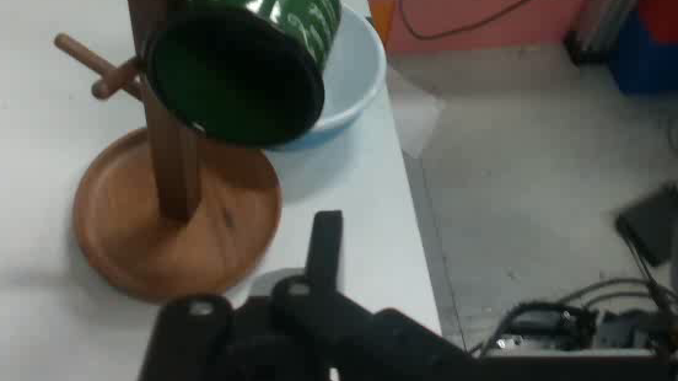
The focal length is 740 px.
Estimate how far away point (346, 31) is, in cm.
63.4
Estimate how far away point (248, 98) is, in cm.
41.1
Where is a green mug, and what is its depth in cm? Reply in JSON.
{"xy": [233, 65], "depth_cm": 41.6}
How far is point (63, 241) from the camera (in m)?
0.543
